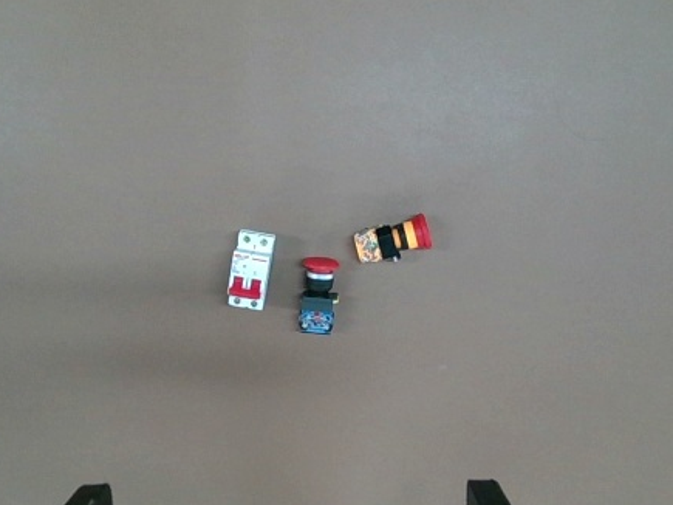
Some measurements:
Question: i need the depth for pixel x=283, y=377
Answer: Close to 26.1 in.

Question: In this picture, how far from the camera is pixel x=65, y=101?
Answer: Close to 24.7 in.

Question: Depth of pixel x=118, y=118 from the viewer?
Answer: Looks like 24.8 in.

